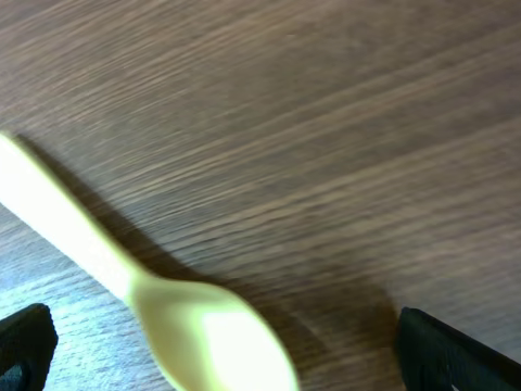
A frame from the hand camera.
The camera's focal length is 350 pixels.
Along the direction of approach, how far does the yellow spoon seen at (217, 348) lie ahead of the tips? Tell me briefly.
0.8cm ahead.
Does the ray from the fingers go within 0.8cm of the yellow spoon seen at (217, 348)?
no
